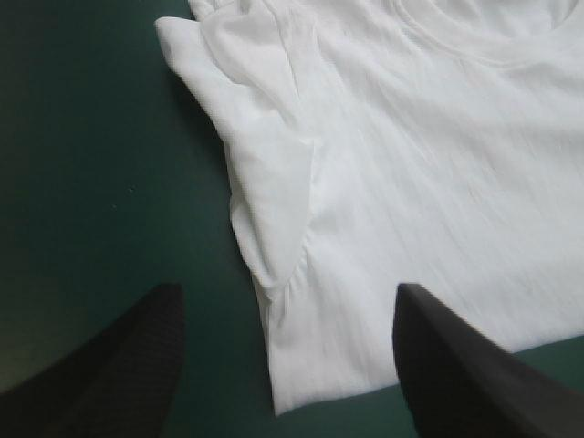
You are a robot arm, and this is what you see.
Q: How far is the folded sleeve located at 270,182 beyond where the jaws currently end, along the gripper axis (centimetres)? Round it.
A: ~16 centimetres
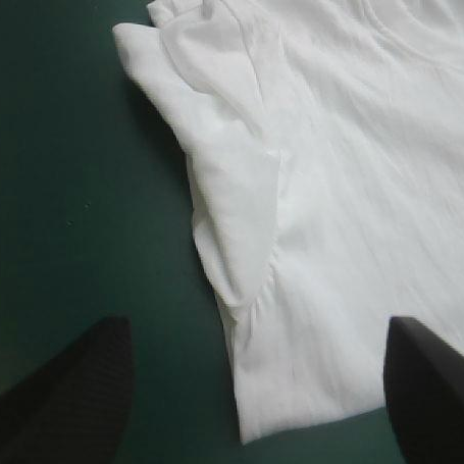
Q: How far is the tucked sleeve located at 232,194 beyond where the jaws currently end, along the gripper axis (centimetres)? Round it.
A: ~18 centimetres
